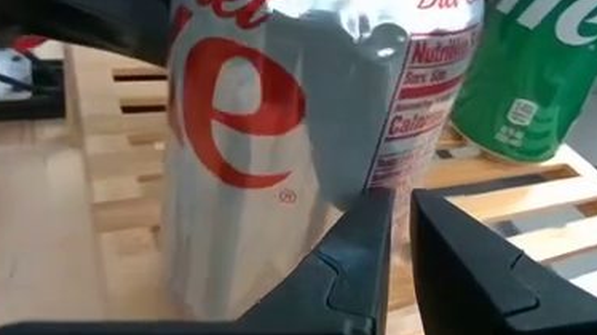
<question>Does the point at <256, 104> fall at a range of less than 200 millimeters from the camera? (yes/no)</question>
<answer>Yes.</answer>
<question>Work out how far the point at <61, 265> is from the camera's viewpoint. (Unit: millimeters)</question>
<answer>372 millimeters.</answer>
<question>Say the depth of the point at <142, 43>. (Unit: millimeters)</question>
<answer>151 millimeters.</answer>
<question>I want to know how far the point at <273, 211> is from the camera. (Unit: millimeters)</question>
<answer>121 millimeters.</answer>
<question>Going by depth from the camera, is the point at <450, 260> the nearer one relative to the point at <3, 228>? (yes/no)</question>
<answer>Yes.</answer>
<question>What's the range from the camera to the point at <313, 78>, in millimeters?</question>
<answer>100 millimeters.</answer>
